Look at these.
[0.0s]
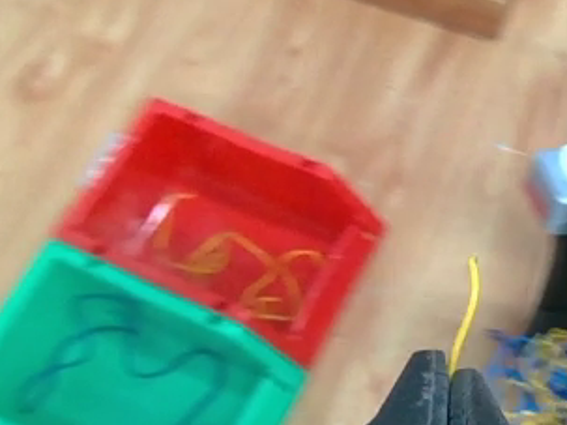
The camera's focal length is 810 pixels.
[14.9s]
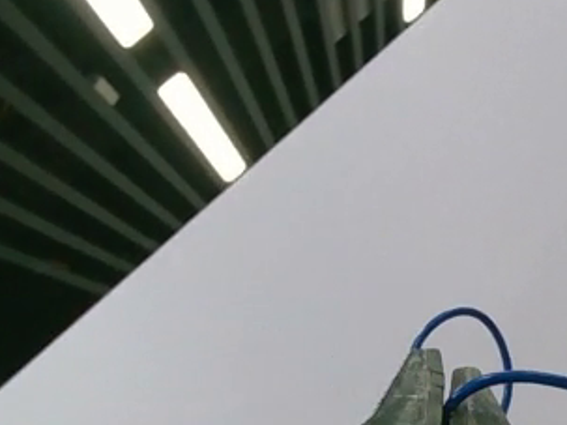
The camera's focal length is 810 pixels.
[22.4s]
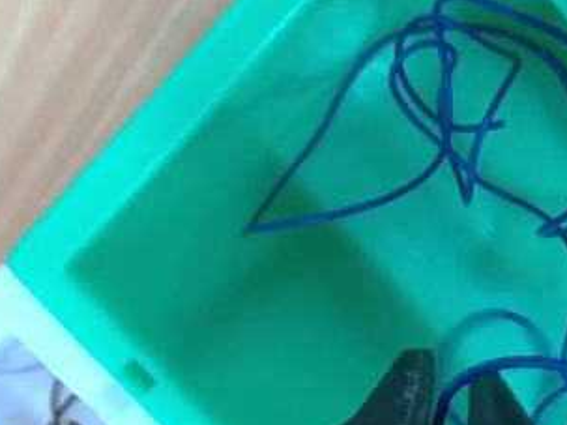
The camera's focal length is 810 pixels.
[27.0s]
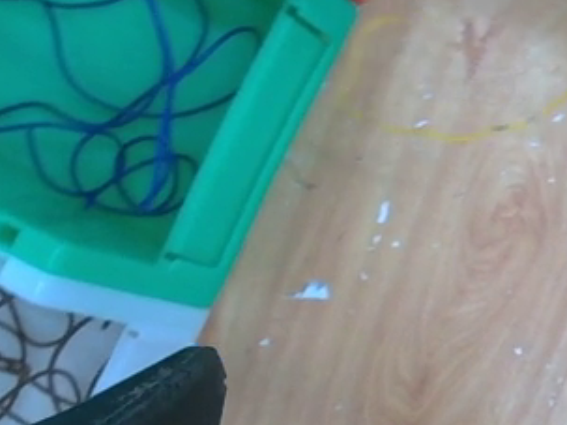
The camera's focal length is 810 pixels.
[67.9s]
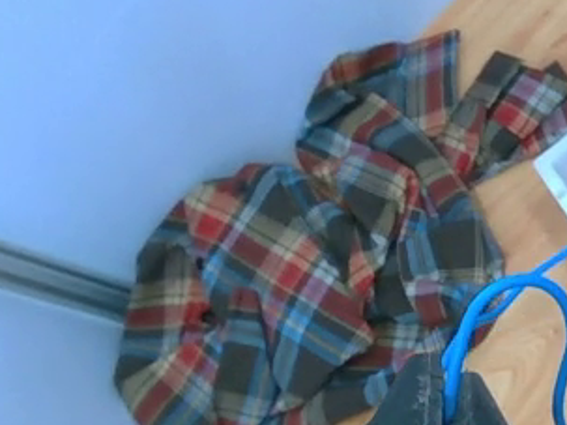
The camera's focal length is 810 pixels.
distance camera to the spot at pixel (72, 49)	674 millimetres.
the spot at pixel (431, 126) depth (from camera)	709 millimetres.
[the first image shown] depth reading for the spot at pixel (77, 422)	574 millimetres.
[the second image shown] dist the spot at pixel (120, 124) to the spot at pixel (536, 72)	2335 millimetres.
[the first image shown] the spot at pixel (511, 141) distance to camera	630 millimetres.
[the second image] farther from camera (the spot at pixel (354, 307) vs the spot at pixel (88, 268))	The spot at pixel (88, 268).
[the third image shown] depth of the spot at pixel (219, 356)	177 millimetres.
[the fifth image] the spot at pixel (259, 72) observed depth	746 millimetres.
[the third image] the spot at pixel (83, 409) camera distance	249 millimetres.
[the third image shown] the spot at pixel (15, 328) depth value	176 millimetres.
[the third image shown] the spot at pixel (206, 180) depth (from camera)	169 millimetres.
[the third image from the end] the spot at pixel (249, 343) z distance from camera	185 millimetres.
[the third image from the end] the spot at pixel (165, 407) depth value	166 millimetres.
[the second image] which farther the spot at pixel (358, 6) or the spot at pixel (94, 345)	The spot at pixel (358, 6).
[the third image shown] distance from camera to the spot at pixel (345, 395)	195 millimetres.
